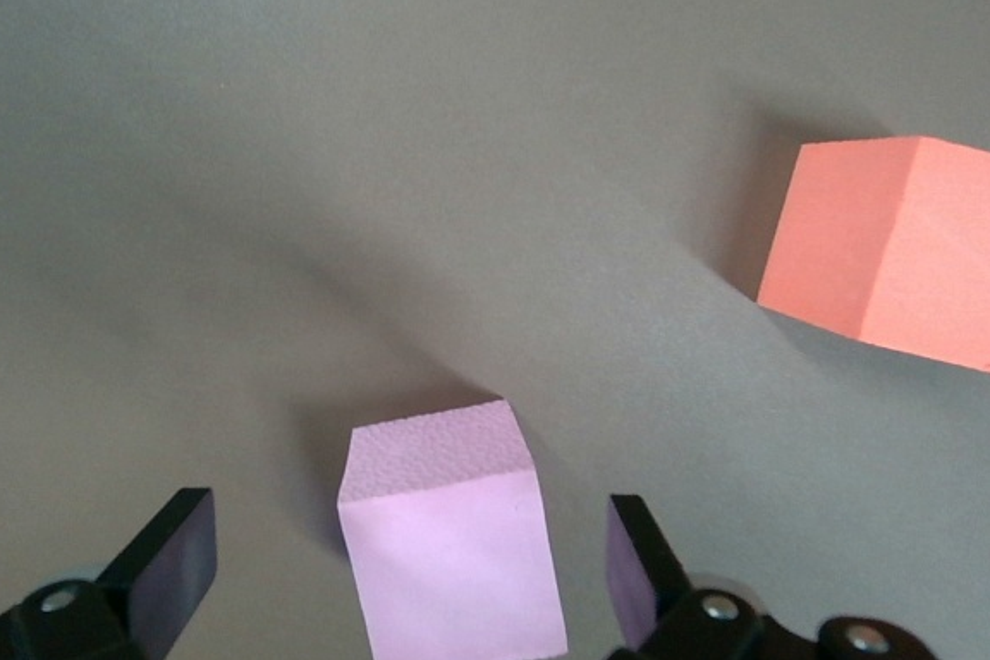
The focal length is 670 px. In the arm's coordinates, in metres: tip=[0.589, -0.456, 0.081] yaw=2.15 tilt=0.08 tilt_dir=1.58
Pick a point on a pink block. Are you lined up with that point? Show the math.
Pink block: pixel (451, 537)
Where the gripper would land: (410, 450)
Error right in the image ≈ 0.011 m
Error up in the image ≈ -0.018 m
Image right, in the arm's axes = (cos(yaw), sin(yaw)) = (cos(2.15), sin(2.15)) = (-0.547, 0.837)
Image up, in the arm's axes = (-sin(yaw), cos(yaw)) = (-0.837, -0.547)
Move = error right · image right + error up · image up = 0.011 · (-0.547, 0.837) + (-0.018) · (-0.837, -0.547) = (0.009, 0.019) m
Goal = tip + move = (0.589, -0.456) + (0.009, 0.019) = (0.598, -0.437) m
Length of the move = √(0.009² + 0.019²) = 0.021 m
Lined up (within 0.02 m)? 0.021 ≥ 0.02, so no
